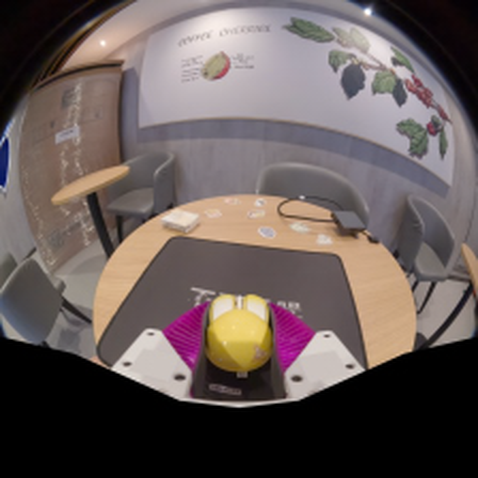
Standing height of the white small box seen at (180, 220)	1.8 cm.
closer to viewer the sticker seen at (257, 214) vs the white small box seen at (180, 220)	The white small box.
